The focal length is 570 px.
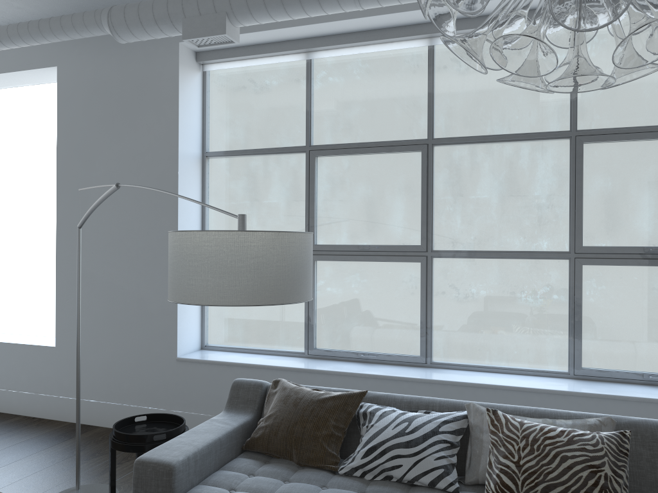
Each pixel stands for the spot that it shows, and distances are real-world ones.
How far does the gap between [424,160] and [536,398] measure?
1.69 metres

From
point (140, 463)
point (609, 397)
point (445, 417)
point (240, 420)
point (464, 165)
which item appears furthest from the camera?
point (464, 165)

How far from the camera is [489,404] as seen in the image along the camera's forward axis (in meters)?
2.71

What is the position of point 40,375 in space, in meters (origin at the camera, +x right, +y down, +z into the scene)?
(-2.37, 1.06, 4.68)

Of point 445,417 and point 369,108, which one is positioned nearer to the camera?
point 445,417

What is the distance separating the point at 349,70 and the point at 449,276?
7702mm

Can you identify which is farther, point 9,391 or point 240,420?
point 9,391

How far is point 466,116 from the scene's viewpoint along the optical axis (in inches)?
788

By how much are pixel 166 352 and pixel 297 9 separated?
2.60m

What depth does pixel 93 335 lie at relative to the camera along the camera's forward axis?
177 inches

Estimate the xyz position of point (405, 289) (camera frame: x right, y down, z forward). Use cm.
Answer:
(253, 144, 1892)

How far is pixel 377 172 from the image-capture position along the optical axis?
758 inches

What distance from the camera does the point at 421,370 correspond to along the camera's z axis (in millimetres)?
3839

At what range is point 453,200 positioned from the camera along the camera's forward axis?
19.0 meters

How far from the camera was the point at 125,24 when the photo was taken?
3.54 meters

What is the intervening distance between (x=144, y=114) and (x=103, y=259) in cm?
117

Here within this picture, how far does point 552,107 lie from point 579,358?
62.4 feet

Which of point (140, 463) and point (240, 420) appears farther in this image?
point (240, 420)

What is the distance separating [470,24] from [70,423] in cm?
420

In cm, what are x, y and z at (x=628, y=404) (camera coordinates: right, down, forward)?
(169, 89, 321)

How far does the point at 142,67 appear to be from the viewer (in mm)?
4340

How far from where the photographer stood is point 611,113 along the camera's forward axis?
20.8 m

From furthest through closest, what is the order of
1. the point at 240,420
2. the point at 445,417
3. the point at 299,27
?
the point at 299,27
the point at 240,420
the point at 445,417
